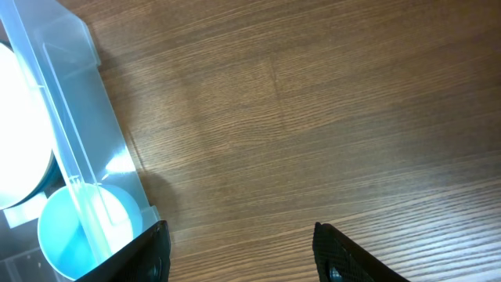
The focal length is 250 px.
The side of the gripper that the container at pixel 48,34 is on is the left.
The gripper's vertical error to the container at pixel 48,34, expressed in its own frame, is 63mm up.
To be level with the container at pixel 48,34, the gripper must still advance 197mm.
